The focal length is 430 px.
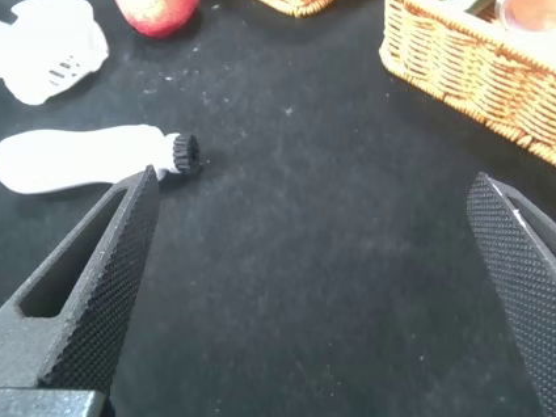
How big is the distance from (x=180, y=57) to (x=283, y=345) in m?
0.26

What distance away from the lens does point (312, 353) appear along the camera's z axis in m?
0.23

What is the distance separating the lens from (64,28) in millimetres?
361

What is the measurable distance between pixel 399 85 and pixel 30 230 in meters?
0.29

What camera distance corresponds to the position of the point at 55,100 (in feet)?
1.24

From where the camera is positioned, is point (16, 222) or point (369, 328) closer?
point (369, 328)

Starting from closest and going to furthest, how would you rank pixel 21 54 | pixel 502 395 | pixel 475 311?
pixel 502 395, pixel 475 311, pixel 21 54

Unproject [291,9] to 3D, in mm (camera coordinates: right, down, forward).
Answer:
(12, -169, 361)

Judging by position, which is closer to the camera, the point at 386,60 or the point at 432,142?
the point at 432,142

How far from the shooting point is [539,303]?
3.53 inches

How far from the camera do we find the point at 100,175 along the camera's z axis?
0.968 feet

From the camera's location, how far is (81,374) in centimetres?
8.0

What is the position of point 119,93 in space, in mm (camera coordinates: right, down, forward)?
(-135, -98, 364)

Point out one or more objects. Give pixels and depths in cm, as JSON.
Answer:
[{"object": "bottle", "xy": [81, 160], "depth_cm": 29.6}]

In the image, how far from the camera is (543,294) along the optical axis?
0.09m

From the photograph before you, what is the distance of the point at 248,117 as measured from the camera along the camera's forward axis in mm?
320

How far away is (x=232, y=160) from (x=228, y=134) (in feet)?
0.08

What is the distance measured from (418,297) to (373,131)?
0.385ft
